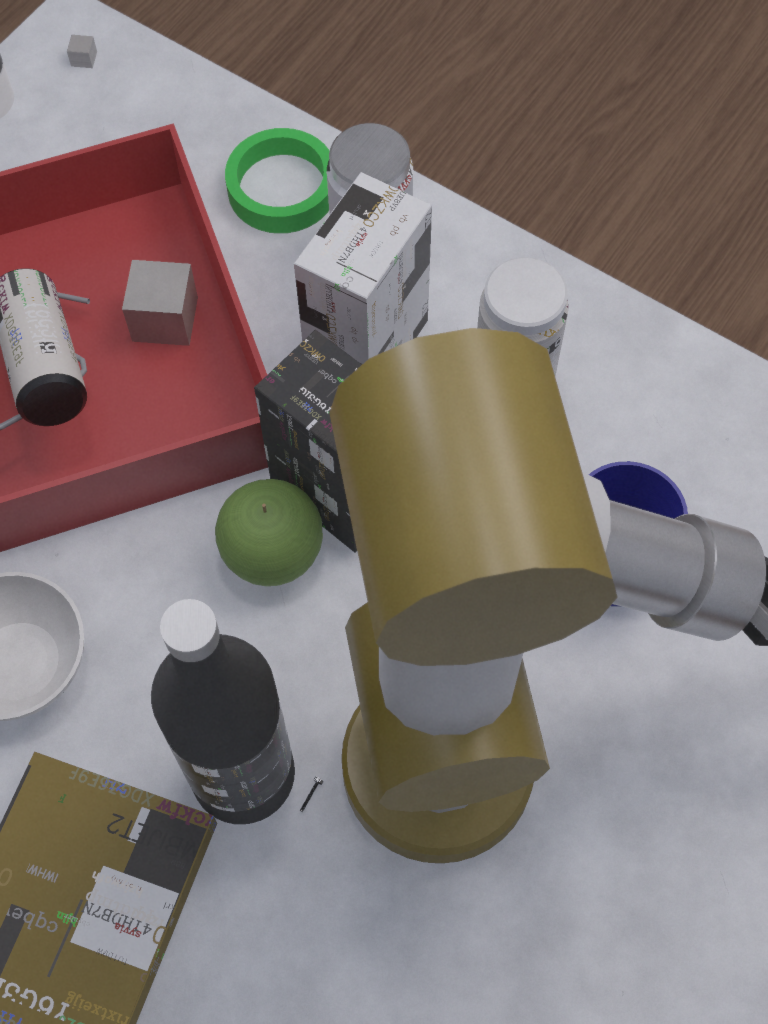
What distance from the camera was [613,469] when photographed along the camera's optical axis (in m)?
1.051

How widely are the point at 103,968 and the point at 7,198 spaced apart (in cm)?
63.7

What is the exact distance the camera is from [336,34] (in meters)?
2.286

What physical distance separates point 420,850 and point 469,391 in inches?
18.66

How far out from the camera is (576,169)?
2.166 meters

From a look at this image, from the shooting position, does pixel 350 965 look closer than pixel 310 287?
Yes

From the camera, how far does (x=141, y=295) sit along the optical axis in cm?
114.7

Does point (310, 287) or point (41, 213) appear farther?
point (41, 213)

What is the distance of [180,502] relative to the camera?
3.687ft

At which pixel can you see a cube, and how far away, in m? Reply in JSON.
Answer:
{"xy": [82, 51], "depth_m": 1.299}

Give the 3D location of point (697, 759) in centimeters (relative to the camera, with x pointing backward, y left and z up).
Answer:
(-103.1, -22.9, -18.1)

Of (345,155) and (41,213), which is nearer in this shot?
(345,155)

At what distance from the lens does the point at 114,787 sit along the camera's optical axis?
3.283 feet

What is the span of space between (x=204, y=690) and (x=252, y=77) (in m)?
1.648

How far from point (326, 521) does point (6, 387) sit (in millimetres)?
298

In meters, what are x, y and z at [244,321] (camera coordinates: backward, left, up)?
(-1.108, 0.109, 0.149)

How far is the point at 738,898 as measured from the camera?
3.243 feet

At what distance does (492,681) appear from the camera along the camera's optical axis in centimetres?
74.2
